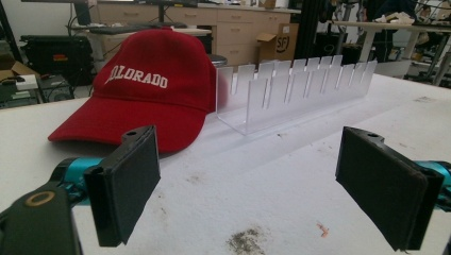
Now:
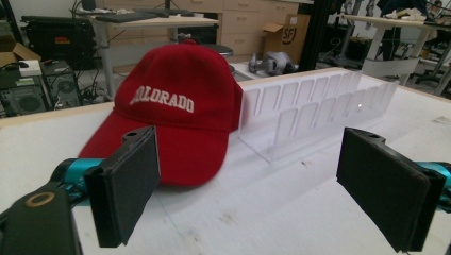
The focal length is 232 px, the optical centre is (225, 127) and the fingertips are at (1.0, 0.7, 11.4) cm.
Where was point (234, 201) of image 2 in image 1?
[203, 166]
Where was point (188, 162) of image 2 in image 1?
[159, 131]
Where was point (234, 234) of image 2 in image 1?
[199, 191]
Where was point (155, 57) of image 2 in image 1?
[131, 40]
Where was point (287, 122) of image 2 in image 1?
[258, 93]
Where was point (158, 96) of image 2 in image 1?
[132, 74]
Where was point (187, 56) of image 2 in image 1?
[162, 39]
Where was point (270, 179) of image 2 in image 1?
[243, 147]
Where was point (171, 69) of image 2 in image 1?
[146, 50]
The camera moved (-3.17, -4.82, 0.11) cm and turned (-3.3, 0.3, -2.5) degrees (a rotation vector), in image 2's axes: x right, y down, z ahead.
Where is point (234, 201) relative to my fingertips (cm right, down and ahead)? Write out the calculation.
In image 1: (203, 166)
Lens distortion: small
With the camera's turn undone = (203, 166) rotated by (3.3, -0.3, 2.5) degrees = (201, 151)
Disparity in y = 151 - 201 = -50 px
Pixels from centre = 151 - 127 = 24 px
Depth = (focal length * move down - pixels from centre * move ahead) / disparity = (232 * (-4.82) - 24 * 0.11) / (-50) = (-1118.24 - 2.64) / (-50) = -1120.88 / (-50) = 22.4 cm
Right of the camera = (x - centre x) * depth / focal length = (234 - 225) * 22.4 / 232 = 0.9 cm
Down from the camera = (y - centre y) * depth / focal length = (201 - 127) * 22.4 / 232 = 7.1 cm
From the fingertips = (right, down, depth) - fingertips = (0.9, 7.1, 22.4) - (1.0, 0.7, 11.4) = (-0.1, 6.4, 11.0) cm
Between the fingers? no
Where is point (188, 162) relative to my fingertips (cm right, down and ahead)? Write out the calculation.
In image 1: (159, 131)
Lens distortion: small
With the camera's turn undone = (159, 131) rotated by (3.3, -0.3, 2.5) degrees = (158, 115)
Disparity in y = 115 - 162 = -47 px
Pixels from centre = 115 - 127 = -12 px
Depth = (focal length * move down - pixels from centre * move ahead) / disparity = (232 * (-4.82) - (-12) * 0.11) / (-47) = (-1118.24 - (-1.32)) / (-47) = -1116.92 / (-47) = 23.8 cm
Right of the camera = (x - centre x) * depth / focal length = (188 - 225) * 23.8 / 232 = -3.8 cm
Down from the camera = (y - centre y) * depth / focal length = (162 - 127) * 23.8 / 232 = 3.6 cm
From the fingertips = (right, down, depth) - fingertips = (-3.8, 3.6, 23.8) - (1.0, 0.7, 11.4) = (-4.8, 2.9, 12.4) cm
Between the fingers? no
